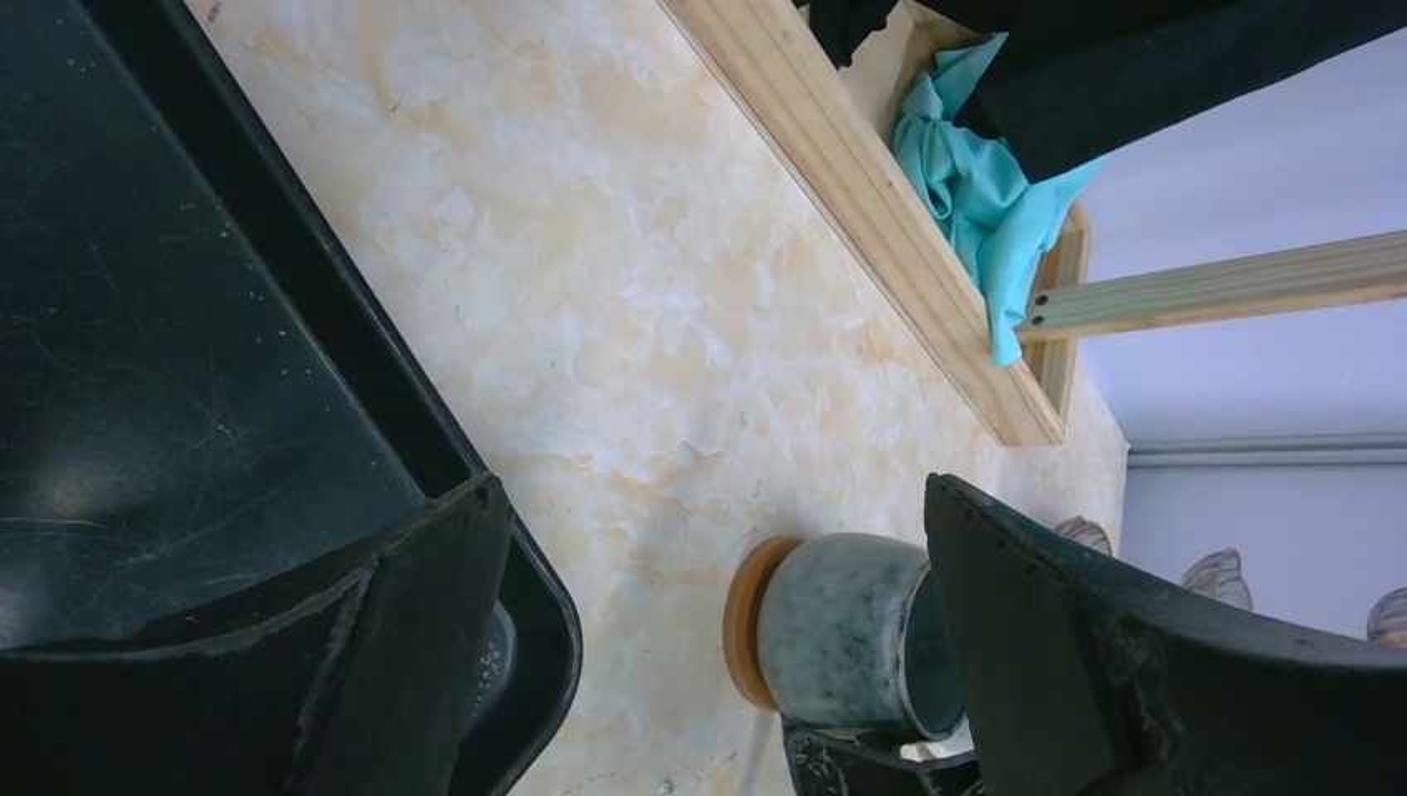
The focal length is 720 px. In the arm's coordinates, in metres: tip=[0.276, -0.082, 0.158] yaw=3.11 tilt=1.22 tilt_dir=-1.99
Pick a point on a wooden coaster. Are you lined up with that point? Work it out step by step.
Wooden coaster: at (759, 564)
Going straight down, the gripper lands at: (414, 506)
Offset right in the picture ~ 0.179 m
Offset up in the picture ~ -0.024 m
Picture right, in the arm's axes = (cos(yaw), sin(yaw)) = (cos(3.11), sin(3.11)) = (-1.000, 0.032)
Picture up, in the arm's axes = (-sin(yaw), cos(yaw)) = (-0.032, -1.000)
Move = offset right * picture right + offset up * picture up = 0.179 * (-1.000, 0.032) + (-0.024) * (-0.032, -1.000) = (-0.178, 0.030) m
Target = tip + move = (0.276, -0.082) + (-0.178, 0.030) = (0.098, -0.052) m
Length of the move = sqrt((-0.178)**2 + 0.030**2) = 0.181 m
Lined up (within 0.02 m)? 0.181 >= 0.02, so no
